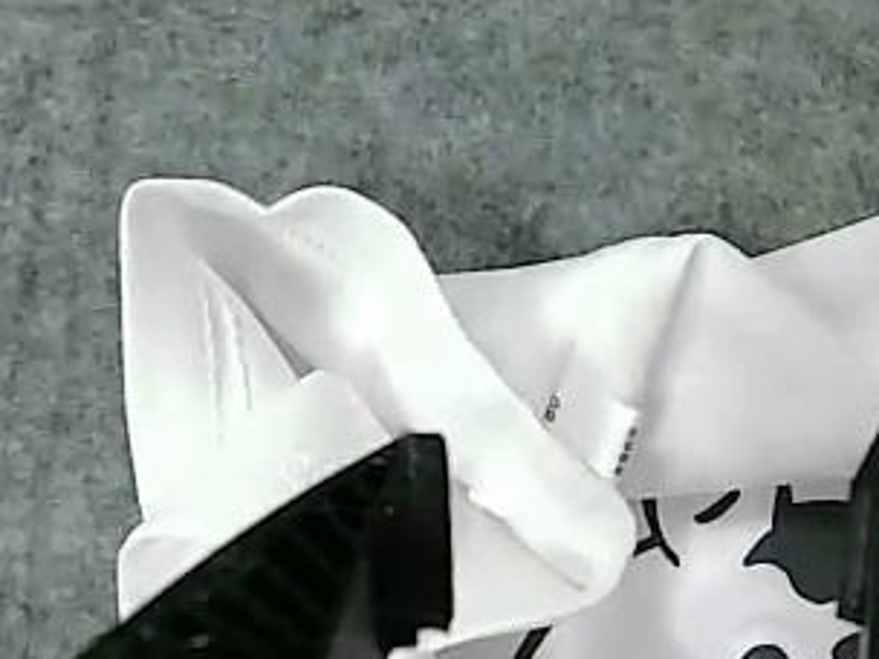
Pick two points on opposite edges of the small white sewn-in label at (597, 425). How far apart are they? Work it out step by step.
Physical size ≈ 1.6 cm
Edge pixels: (559, 389), (628, 454)
Apparent size = √((628 − 559)² + (454 − 389)²) = 95 px
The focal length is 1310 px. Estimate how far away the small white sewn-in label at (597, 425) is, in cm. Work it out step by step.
Distance from the camera = focal length × physical size / apparent size = 1310 × 1.6 / 95 = 22.1 cm
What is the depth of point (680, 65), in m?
0.249
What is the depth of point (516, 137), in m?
0.245
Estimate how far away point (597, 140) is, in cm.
24.5
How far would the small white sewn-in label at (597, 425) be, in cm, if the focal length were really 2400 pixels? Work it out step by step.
Distance from the camera = focal length × physical size / apparent size = 2400 × 1.6 / 95 = 40.4 cm
